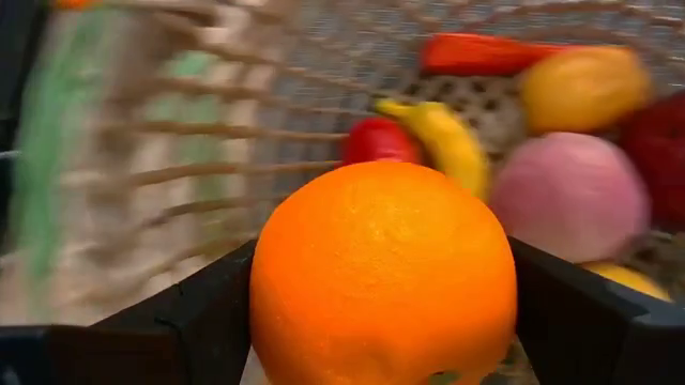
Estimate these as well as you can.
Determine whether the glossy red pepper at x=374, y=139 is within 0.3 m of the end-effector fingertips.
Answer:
Yes.
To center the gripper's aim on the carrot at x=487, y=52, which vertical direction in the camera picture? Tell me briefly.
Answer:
Up, toward the carrot at x=487, y=52.
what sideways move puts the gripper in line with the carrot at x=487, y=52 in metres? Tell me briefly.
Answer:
From here, 0.088 m to the right.
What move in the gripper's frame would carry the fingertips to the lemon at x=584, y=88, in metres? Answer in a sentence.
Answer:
It's 0.130 m to the right, 0.042 m up and 0.119 m forward in the gripper's frame.
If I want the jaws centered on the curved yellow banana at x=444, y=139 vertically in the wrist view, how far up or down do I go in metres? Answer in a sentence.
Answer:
Nudge it 0.007 m up.
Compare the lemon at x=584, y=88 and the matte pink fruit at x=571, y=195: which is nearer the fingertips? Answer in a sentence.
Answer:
It's the matte pink fruit.
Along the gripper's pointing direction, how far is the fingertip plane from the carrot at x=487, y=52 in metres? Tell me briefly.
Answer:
0.171 m more.
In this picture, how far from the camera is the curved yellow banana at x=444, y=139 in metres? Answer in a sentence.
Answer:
I'd estimate 0.233 m.
